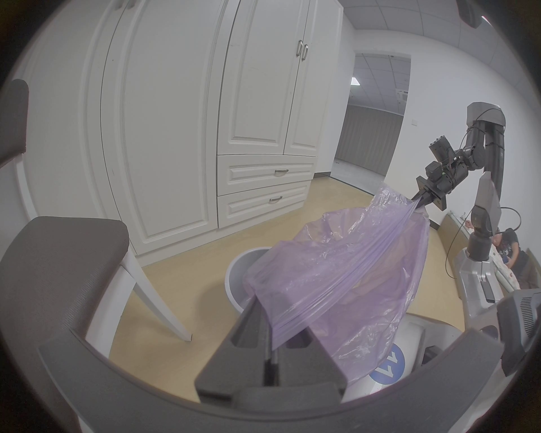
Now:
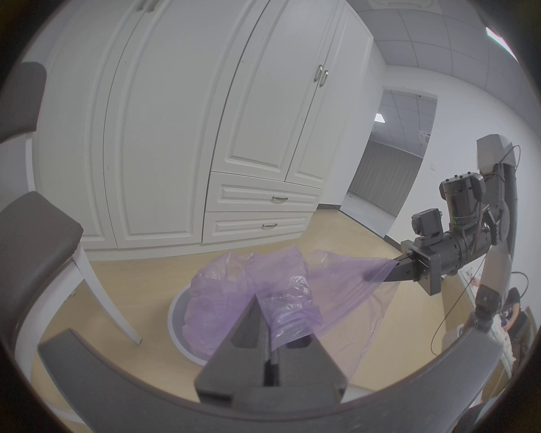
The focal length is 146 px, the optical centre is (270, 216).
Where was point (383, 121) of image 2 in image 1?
[358, 84]
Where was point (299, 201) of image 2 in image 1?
[298, 171]
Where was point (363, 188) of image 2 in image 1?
[348, 153]
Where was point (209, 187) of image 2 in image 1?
[218, 171]
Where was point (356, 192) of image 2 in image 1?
[342, 158]
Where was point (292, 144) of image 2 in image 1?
[285, 118]
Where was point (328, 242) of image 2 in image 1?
[329, 207]
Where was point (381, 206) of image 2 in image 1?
[368, 168]
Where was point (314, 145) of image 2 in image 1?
[304, 116]
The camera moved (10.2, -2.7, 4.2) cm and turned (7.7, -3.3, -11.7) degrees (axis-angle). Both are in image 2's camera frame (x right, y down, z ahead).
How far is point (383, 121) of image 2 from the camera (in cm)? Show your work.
Same point in image 1: (358, 84)
Lens distortion: too large to triangulate
Estimated depth: about 338.7 cm
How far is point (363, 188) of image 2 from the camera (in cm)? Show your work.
Same point in image 1: (348, 153)
Lens distortion: too large to triangulate
Estimated depth: about 559.4 cm
